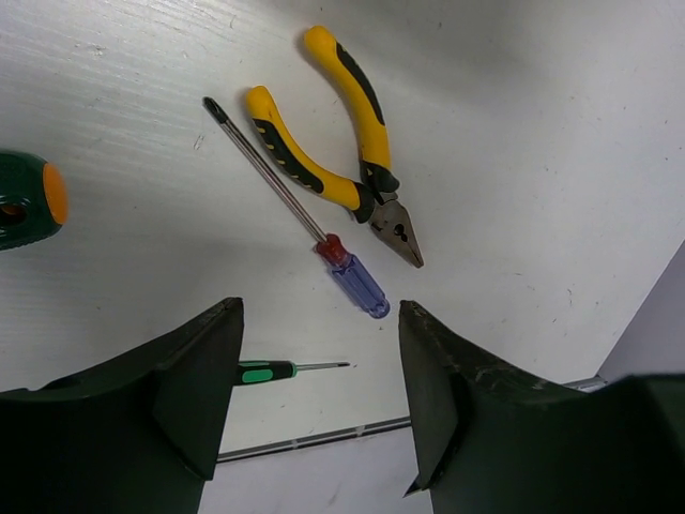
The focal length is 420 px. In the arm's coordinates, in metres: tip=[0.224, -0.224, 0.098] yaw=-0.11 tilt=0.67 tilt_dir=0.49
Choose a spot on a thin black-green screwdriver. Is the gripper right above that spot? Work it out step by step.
Thin black-green screwdriver: pixel (278, 371)
Spot straight below the gripper: (232, 223)
Offset right in the image ≈ 0.014 m
Offset up in the image ≈ -0.103 m
Image right, in the arm's axes = (cos(yaw), sin(yaw)) = (cos(-0.11), sin(-0.11)) = (0.994, -0.110)
Image up, in the arm's axes = (-sin(yaw), cos(yaw)) = (0.110, 0.994)
Move = offset right * image right + offset up * image up = 0.014 * (0.994, -0.110) + (-0.103) * (0.110, 0.994) = (0.003, -0.104) m
Goal = tip + move = (0.224, -0.224) + (0.003, -0.104) = (0.227, -0.328) m
Length of the move = sqrt(0.003^2 + (-0.104)^2) = 0.104 m
Lined up (within 0.02 m)? 0.104 >= 0.02, so no
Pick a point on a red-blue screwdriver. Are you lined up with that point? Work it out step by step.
Red-blue screwdriver: pixel (310, 224)
Spot straight below the gripper: (232, 223)
Offset right in the image ≈ 0.043 m
Offset up in the image ≈ -0.010 m
Image right, in the arm's axes = (cos(yaw), sin(yaw)) = (cos(-0.11), sin(-0.11)) = (0.994, -0.110)
Image up, in the arm's axes = (-sin(yaw), cos(yaw)) = (0.110, 0.994)
Move = offset right * image right + offset up * image up = 0.043 * (0.994, -0.110) + (-0.010) * (0.110, 0.994) = (0.042, -0.015) m
Goal = tip + move = (0.224, -0.224) + (0.042, -0.015) = (0.266, -0.239) m
Length of the move = sqrt(0.042^2 + (-0.015)^2) = 0.045 m
Lined up (within 0.02 m)? 0.045 >= 0.02, so no
